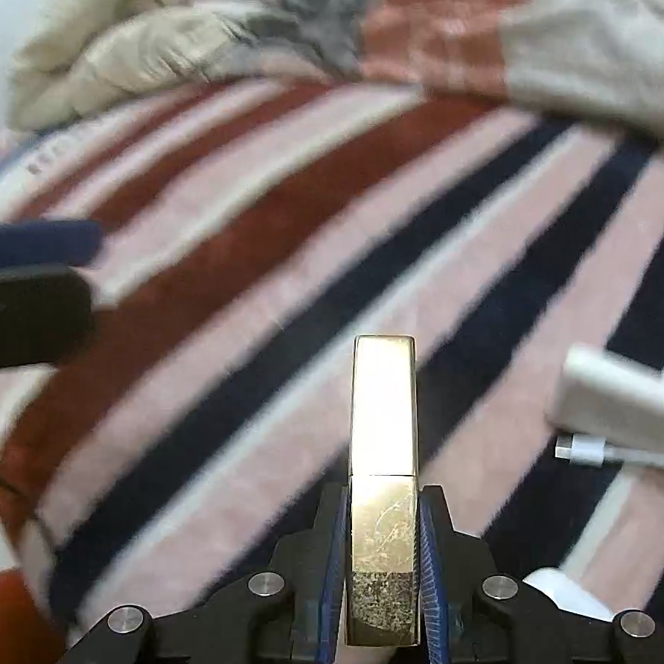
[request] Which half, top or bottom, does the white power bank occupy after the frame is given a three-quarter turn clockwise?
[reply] top
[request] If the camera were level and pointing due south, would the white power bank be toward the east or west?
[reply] west
